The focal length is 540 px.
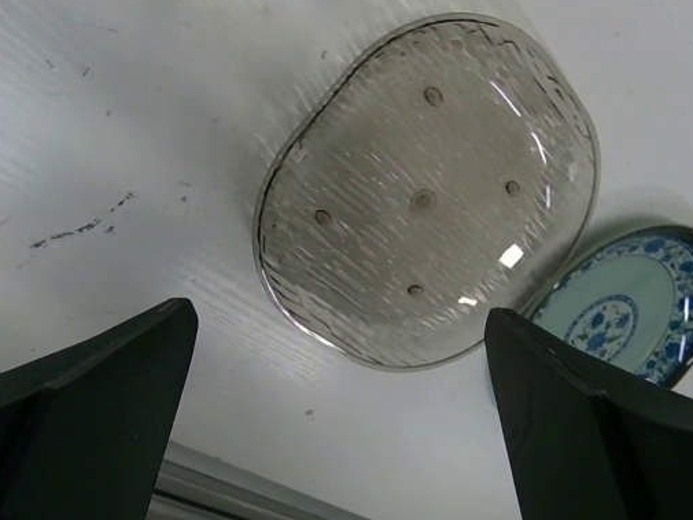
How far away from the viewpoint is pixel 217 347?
0.236 m

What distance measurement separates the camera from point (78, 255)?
0.652 ft

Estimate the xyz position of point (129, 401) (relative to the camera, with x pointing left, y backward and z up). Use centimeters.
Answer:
(4.5, -11.2, -2.9)

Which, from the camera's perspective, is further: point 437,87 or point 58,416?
point 437,87

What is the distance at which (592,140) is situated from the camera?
25.0 centimetres

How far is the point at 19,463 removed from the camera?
0.251ft

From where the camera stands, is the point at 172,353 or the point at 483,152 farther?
the point at 483,152

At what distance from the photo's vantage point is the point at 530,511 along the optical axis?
0.362 feet

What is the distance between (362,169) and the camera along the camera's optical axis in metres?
0.218

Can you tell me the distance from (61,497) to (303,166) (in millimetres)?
145

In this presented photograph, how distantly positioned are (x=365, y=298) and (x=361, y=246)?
26mm

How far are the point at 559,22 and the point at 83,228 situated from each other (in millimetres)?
202

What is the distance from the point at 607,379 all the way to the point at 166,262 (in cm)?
16.7

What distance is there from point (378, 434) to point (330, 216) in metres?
0.136

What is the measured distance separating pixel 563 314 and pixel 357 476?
146 millimetres

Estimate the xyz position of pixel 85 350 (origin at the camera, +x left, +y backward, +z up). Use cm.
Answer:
(5.0, -10.5, -1.8)

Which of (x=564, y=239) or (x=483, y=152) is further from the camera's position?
(x=564, y=239)

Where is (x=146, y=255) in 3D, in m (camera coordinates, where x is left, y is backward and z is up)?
(0.076, -0.207, 0.002)

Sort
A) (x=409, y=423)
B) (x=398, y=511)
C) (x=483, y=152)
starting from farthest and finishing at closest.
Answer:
1. (x=398, y=511)
2. (x=409, y=423)
3. (x=483, y=152)

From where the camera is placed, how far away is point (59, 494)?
0.087 meters

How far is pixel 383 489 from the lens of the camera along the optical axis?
0.319 m

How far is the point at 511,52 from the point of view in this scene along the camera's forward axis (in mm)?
215

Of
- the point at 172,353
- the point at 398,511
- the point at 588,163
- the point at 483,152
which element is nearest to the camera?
the point at 172,353
